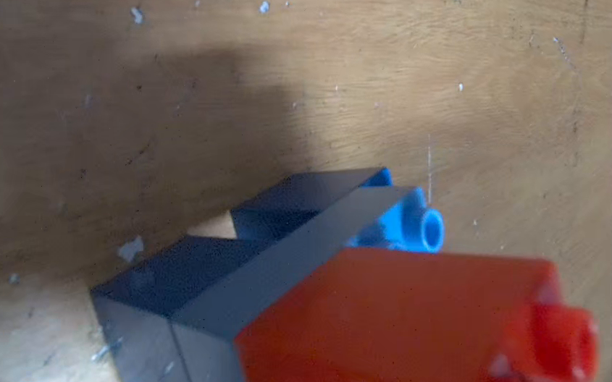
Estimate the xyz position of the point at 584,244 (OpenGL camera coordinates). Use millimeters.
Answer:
(256, -45, -494)

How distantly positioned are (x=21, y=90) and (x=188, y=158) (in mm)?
48

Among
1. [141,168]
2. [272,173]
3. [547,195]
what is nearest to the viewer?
[141,168]

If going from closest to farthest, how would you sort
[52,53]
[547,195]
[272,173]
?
1. [52,53]
2. [272,173]
3. [547,195]

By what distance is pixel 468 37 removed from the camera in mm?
272

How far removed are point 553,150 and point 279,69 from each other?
12.14 inches

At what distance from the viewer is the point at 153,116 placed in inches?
4.97

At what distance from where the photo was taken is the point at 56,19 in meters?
0.104

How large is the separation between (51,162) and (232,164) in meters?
0.056

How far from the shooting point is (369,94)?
0.202m

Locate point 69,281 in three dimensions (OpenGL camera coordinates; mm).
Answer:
(-57, -20, -112)

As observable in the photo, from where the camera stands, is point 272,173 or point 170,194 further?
point 272,173

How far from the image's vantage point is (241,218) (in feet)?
0.486

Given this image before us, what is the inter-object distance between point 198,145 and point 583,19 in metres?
0.428

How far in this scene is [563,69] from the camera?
1.349ft

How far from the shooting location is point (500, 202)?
32.1 cm

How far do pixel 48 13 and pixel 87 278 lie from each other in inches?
2.34

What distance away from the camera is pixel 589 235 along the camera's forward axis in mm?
503

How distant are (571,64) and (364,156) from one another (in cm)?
30.5

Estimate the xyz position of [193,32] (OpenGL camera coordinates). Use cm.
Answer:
(-3.2, 4.2, -13.4)

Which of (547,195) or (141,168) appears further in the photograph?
(547,195)

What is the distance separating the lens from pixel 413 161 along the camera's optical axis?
0.234 meters

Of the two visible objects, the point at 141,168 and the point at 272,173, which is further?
the point at 272,173
